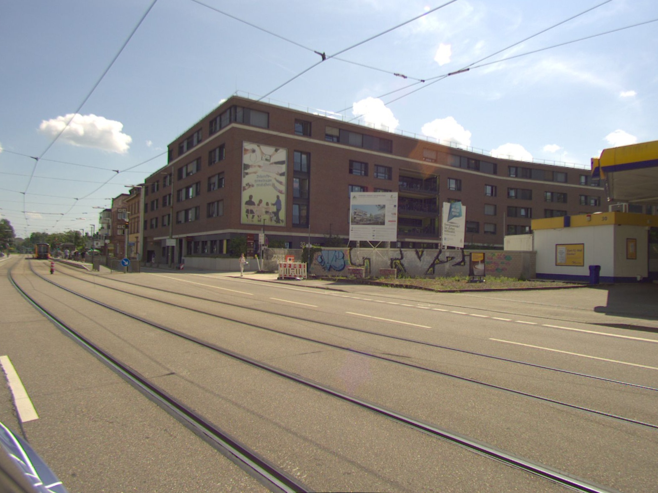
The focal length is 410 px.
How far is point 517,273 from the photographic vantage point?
24.2 m

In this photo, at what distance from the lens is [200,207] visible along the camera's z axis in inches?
1931

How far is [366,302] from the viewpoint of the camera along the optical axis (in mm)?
14070

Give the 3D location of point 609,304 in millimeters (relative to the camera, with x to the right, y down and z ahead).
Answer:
(10054, 2008, 14312)

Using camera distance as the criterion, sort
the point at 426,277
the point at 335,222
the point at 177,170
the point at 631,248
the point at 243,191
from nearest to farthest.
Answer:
the point at 631,248, the point at 426,277, the point at 243,191, the point at 335,222, the point at 177,170

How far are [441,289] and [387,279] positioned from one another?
647cm

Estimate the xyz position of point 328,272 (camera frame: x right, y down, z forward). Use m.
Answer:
(-0.01, 1.73, 27.51)

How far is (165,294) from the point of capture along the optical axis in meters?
15.3

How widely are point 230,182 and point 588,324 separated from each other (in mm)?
36698

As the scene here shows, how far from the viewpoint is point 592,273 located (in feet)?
64.8

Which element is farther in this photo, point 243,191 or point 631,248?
point 243,191

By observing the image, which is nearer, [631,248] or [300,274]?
[631,248]

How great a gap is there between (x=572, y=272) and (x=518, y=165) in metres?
48.0

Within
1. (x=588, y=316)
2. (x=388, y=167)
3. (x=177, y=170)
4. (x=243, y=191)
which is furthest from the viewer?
(x=177, y=170)

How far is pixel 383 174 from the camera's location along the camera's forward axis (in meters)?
52.4

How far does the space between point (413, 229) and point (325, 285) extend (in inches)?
1514

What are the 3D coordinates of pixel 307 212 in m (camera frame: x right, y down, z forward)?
(-2.37, -3.71, 46.40)

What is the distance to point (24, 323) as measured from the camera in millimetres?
8559

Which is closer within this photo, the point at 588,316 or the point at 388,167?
the point at 588,316

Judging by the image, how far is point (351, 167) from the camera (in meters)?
54.3

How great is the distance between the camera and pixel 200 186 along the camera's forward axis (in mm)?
49356

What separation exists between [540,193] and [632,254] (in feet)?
166

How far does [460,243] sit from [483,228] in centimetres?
2497
